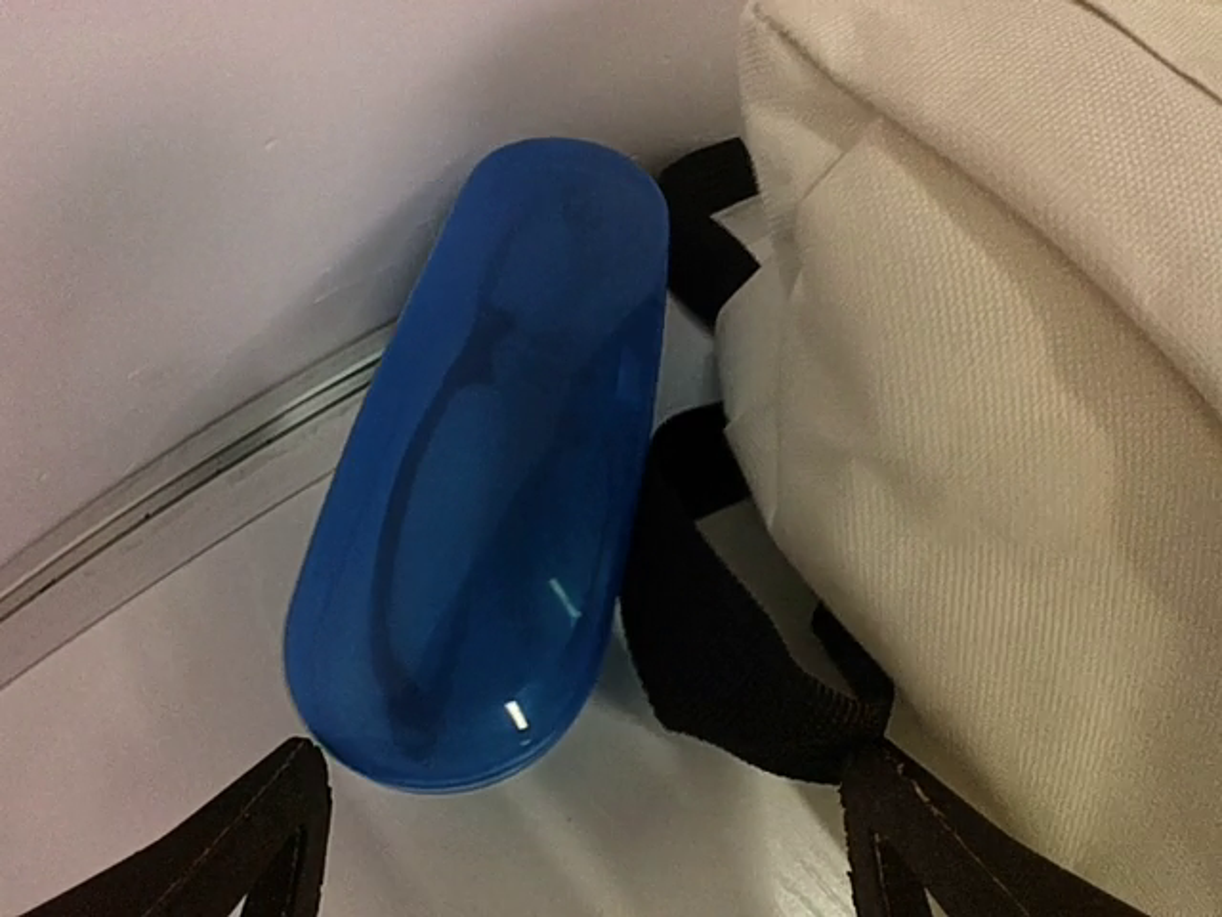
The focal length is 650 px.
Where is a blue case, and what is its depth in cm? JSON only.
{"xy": [451, 612], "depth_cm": 9.8}
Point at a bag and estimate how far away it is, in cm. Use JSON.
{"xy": [974, 373], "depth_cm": 7.0}
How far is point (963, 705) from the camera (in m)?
0.076
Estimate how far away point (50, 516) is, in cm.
15.3
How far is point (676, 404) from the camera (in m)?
0.167
